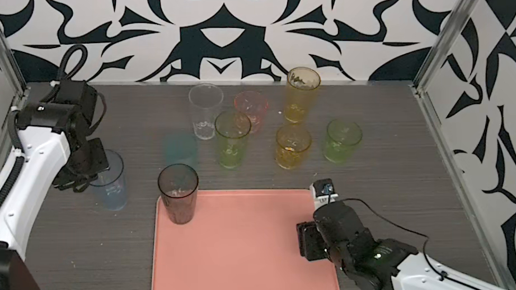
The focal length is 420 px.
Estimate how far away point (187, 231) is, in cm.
94.5
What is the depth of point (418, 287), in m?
0.563
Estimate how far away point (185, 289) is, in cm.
85.9
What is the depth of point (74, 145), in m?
0.611
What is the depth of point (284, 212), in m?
0.978
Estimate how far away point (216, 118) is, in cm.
98.1
